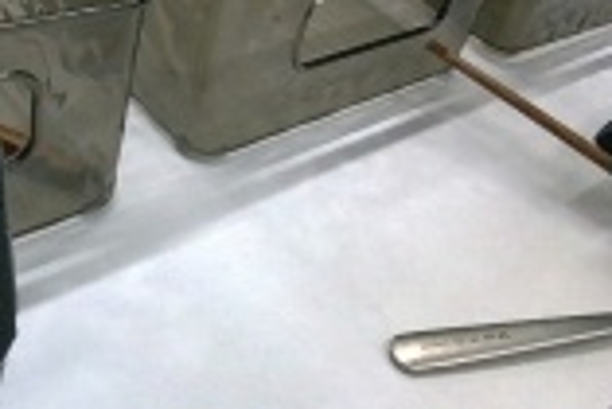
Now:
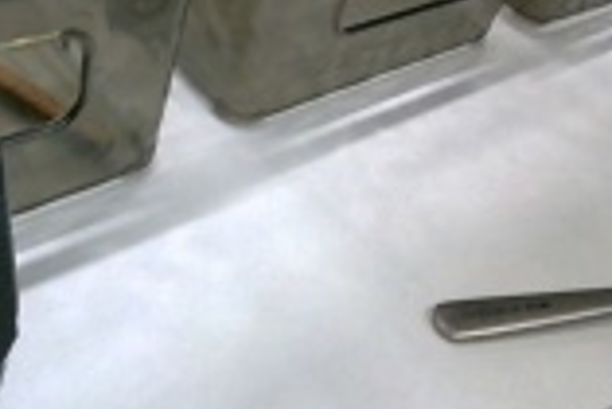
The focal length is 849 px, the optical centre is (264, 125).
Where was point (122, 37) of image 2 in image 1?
[74, 76]
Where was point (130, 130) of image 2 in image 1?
[91, 167]
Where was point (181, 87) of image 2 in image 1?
[142, 124]
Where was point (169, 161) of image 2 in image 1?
[129, 198]
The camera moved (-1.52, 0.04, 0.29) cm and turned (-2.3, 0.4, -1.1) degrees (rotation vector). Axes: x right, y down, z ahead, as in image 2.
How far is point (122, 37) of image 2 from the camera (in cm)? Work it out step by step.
In image 1: (74, 76)
Lens distortion: small
Corrected for the turn = (74, 76) rotated by (2.3, -0.4, 1.1) degrees = (68, 38)
Parallax in x = 68 - 122 = -54 px
Pixels from centre = 68 - 264 = -196 px
Depth = (focal length * move right - pixels from centre * move ahead) / parallax = (849 * (-1.52) - (-196) * 0.29) / (-54) = (-1290.48 - (-56.84)) / (-54) = -1233.64 / (-54) = 22.8 cm
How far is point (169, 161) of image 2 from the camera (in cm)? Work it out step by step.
In image 1: (129, 198)
Lens distortion: small
Corrected for the turn = (129, 198) rotated by (2.3, -0.4, 1.1) degrees = (122, 161)
Parallax in x = 122 - 169 = -47 px
Pixels from centre = 122 - 264 = -142 px
Depth = (focal length * move right - pixels from centre * move ahead) / parallax = (849 * (-1.52) - (-142) * 0.29) / (-47) = (-1290.48 - (-41.18)) / (-47) = -1249.3 / (-47) = 26.6 cm
